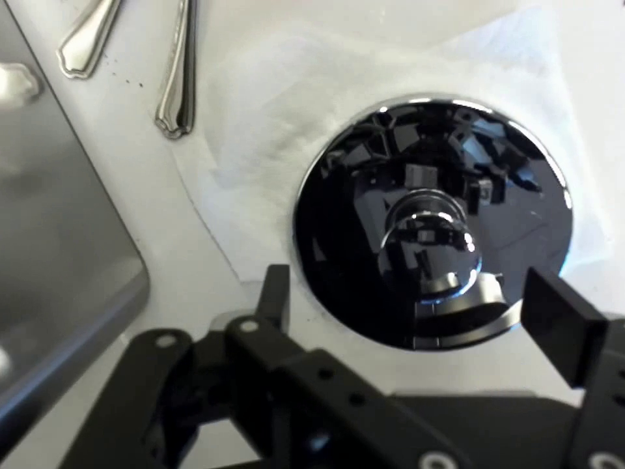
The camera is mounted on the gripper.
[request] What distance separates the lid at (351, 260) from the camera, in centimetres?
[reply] 24.2
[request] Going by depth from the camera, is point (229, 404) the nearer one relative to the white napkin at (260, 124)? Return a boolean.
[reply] True
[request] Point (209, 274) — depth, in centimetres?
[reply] 27.5
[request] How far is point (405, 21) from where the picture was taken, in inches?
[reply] 8.1
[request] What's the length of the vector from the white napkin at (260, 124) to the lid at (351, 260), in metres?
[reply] 0.082
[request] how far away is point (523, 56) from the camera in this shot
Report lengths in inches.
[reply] 7.9
